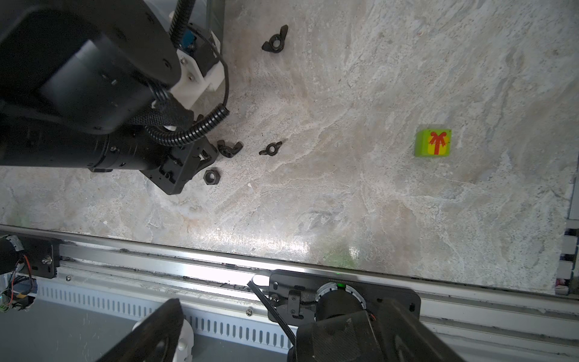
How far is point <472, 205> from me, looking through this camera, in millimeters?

252 mm

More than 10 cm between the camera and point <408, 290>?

yes

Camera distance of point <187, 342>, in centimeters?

30.8 cm

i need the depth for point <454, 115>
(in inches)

9.8 in

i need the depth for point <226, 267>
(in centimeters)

32.3 cm

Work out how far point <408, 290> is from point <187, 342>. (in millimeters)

324 mm

